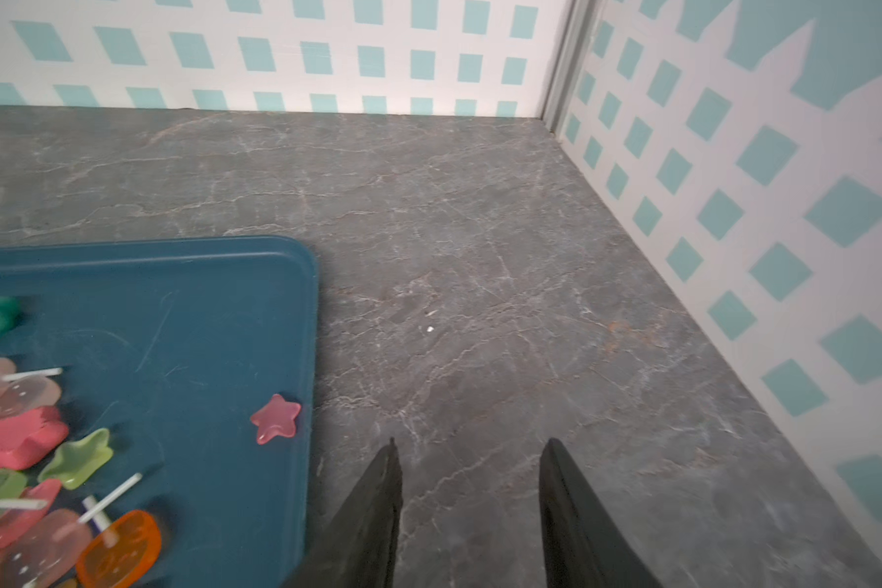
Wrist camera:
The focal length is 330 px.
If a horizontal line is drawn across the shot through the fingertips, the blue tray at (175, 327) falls above it.
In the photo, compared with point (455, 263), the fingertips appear lower.
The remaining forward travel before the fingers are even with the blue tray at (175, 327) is 9.4cm.
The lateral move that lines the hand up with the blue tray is 16.7cm left.
